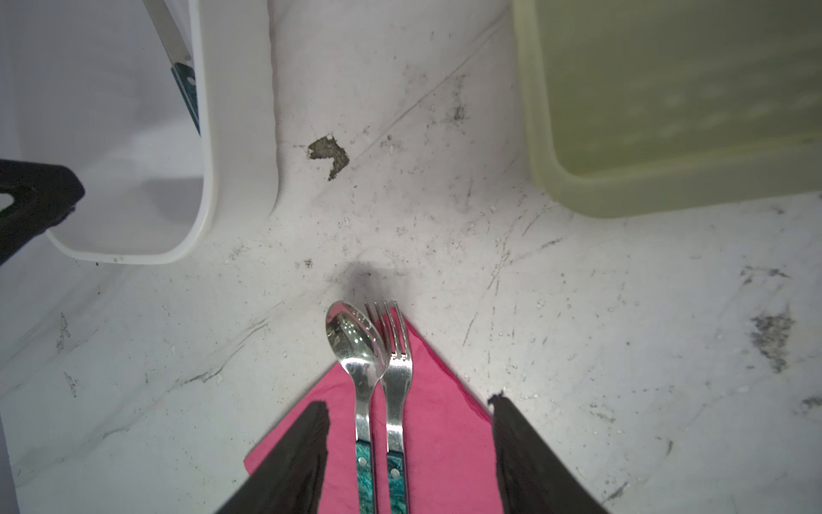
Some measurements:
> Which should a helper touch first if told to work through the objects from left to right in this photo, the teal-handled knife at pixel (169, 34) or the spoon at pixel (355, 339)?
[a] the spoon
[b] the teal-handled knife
b
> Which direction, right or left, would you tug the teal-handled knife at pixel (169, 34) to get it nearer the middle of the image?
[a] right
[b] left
a
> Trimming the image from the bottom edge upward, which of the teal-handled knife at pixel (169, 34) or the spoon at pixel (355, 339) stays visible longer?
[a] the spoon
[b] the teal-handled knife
b
